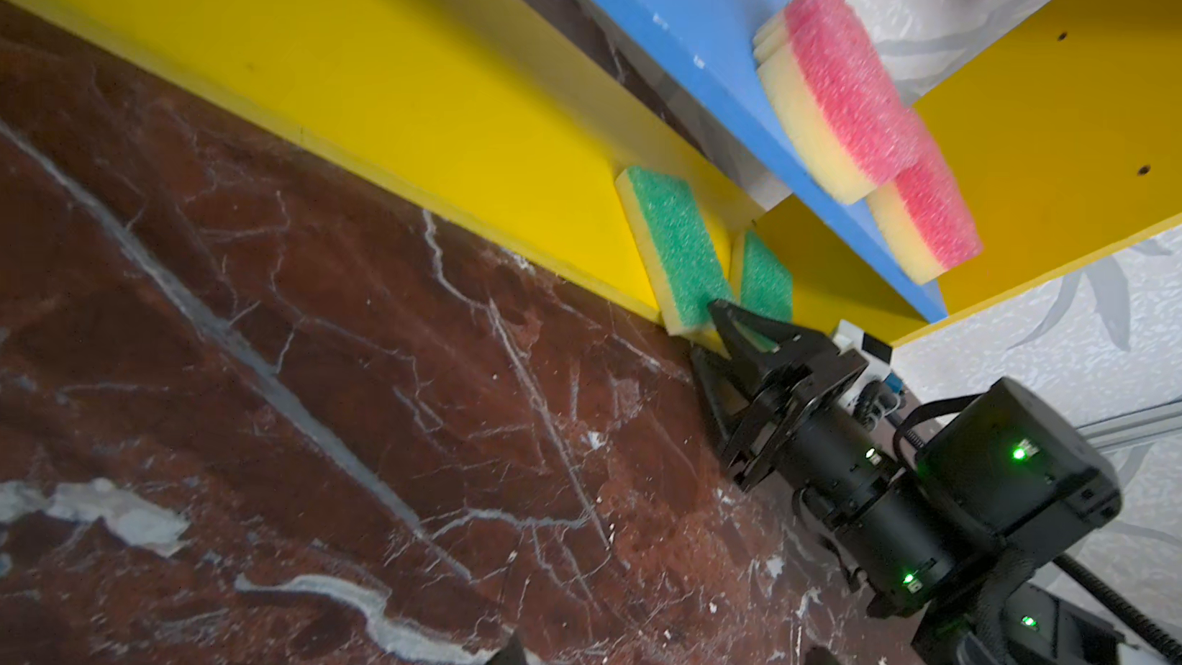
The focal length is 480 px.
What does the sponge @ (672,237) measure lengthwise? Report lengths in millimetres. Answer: 120 millimetres.
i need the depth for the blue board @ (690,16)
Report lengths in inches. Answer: 8.1 inches.
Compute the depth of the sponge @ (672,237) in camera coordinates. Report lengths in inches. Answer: 13.7 inches.
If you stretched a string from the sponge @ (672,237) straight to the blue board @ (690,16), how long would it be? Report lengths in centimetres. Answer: 15.0 centimetres.
